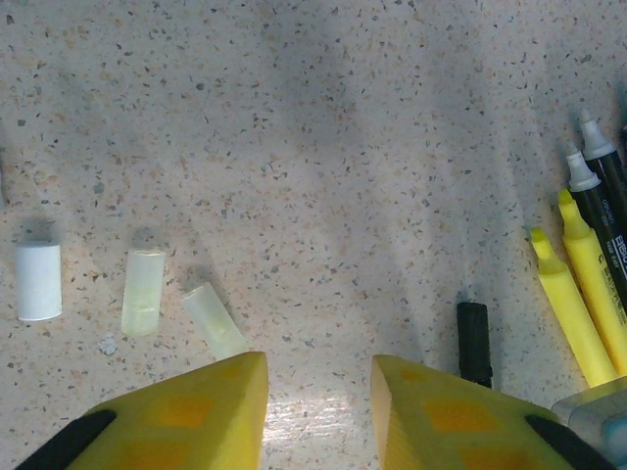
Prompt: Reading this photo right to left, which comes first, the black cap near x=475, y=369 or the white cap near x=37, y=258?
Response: the black cap

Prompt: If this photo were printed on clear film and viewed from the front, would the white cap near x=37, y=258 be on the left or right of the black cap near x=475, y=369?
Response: left

